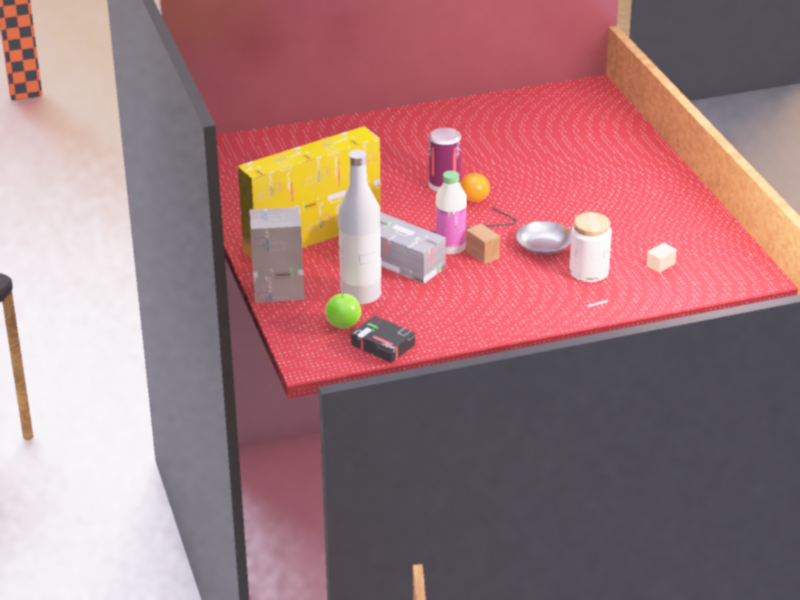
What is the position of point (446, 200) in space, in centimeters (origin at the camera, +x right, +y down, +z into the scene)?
(8.9, -19.1, 360.4)

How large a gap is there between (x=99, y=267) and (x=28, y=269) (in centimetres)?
19.8

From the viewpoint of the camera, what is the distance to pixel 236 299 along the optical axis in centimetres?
432.1

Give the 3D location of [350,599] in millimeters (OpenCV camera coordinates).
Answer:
(-86, 517, 3235)

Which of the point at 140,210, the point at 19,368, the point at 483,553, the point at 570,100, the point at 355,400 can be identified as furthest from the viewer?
the point at 19,368

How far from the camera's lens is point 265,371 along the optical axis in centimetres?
445.6

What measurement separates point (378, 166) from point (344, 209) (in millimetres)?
292

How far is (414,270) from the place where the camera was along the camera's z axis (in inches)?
140.82

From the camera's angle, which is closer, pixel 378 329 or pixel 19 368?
pixel 378 329

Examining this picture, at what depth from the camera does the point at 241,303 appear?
4.331 metres

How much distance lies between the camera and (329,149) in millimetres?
3625

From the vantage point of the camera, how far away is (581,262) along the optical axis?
3.553 m

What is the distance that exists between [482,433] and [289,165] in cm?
74.5

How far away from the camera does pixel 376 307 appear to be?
3514mm

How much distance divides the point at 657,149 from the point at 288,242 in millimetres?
957

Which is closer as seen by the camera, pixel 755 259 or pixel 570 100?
pixel 755 259

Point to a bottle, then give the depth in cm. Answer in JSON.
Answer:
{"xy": [451, 213], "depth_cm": 361.5}

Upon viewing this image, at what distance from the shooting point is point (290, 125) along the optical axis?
410.9 centimetres
